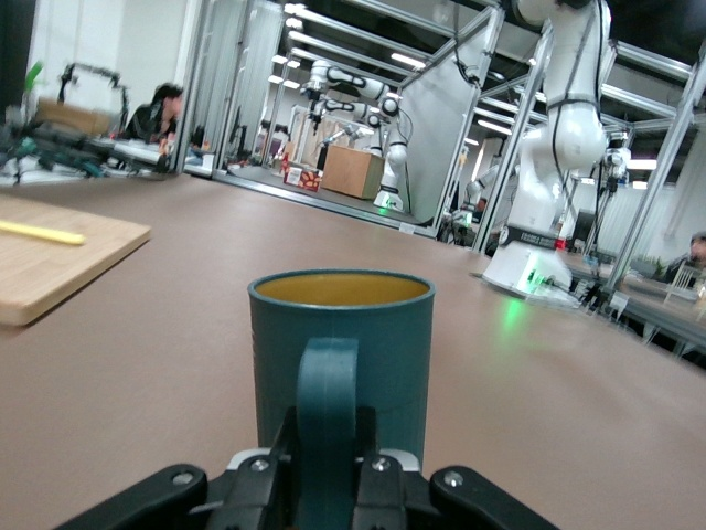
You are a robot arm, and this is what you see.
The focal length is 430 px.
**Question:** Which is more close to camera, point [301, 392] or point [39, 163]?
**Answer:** point [301, 392]

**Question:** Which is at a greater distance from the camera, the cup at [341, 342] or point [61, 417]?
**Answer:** point [61, 417]

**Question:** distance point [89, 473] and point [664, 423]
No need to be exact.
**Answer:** approx. 52 cm

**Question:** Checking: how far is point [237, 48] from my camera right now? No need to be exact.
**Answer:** approx. 190 cm

